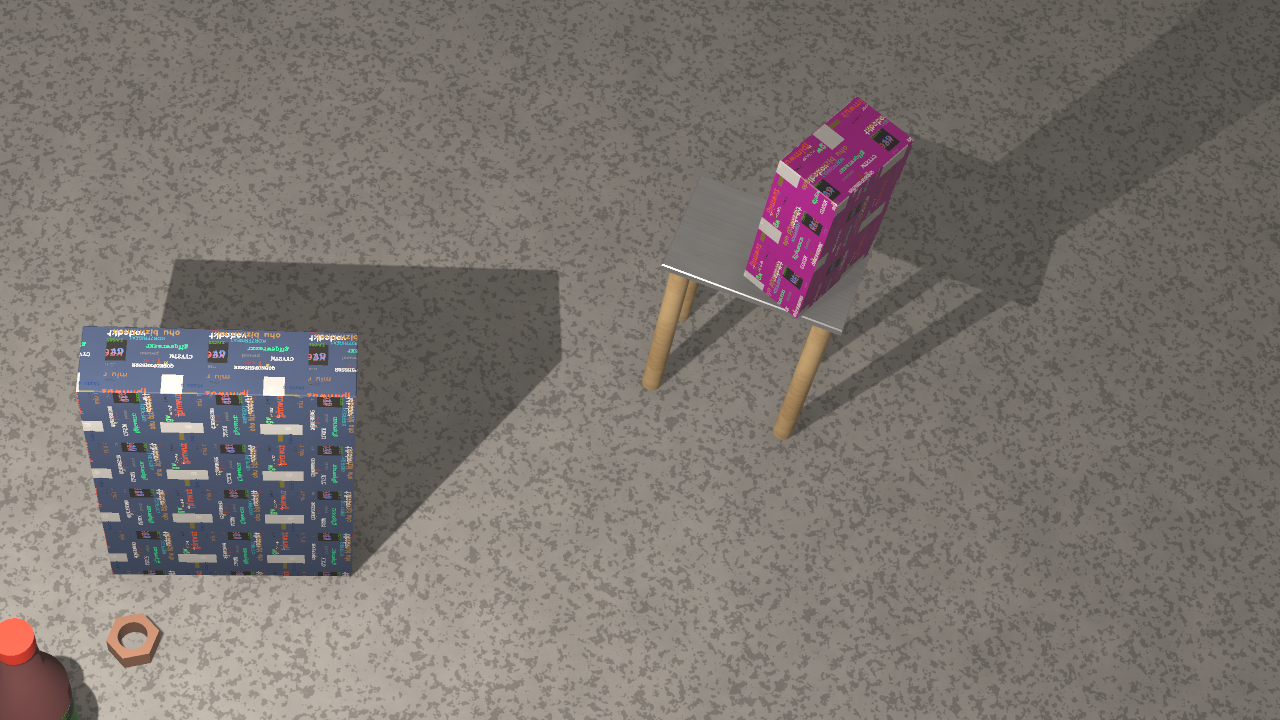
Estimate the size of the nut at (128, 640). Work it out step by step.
Actual span ≈ 4.4 cm
Endpoints: (107, 645), (159, 635)
Span in pixels = √((159 - 107)² + (645 - 635)²) = 53 px
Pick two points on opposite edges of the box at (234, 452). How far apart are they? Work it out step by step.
Actual span ≈ 20.7 cm
Endpoints: (87, 449), (354, 456)
Span in pixels = √((354 - 87)² + (456 - 449)²) = 267 px
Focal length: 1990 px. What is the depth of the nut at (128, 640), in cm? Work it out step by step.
Depth = focal length · actual span / span in pixels = 1990 · 4.4 / 53 = 165.2 cm
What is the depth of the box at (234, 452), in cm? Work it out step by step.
Depth = focal length · actual span / span in pixels = 1990 · 20.7 / 267 = 154.3 cm
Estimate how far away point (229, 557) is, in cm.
173.0
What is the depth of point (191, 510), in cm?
165.3
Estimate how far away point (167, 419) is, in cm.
152.6
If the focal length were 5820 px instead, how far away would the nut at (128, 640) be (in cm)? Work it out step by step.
Depth = focal length · actual span / span in pixels = 5820 · 4.4 / 53 = 483.2 cm
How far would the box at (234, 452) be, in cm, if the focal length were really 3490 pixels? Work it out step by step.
Depth = focal length · actual span / span in pixels = 3490 · 20.7 / 267 = 270.6 cm
